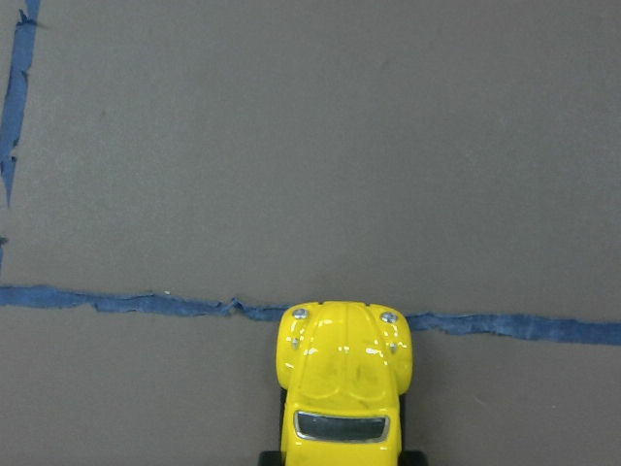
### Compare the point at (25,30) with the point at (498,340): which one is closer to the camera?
Closer: the point at (498,340)

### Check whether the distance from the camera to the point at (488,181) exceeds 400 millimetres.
No

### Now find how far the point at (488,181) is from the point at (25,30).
Around 220 millimetres.

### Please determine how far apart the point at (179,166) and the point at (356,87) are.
~84 millimetres

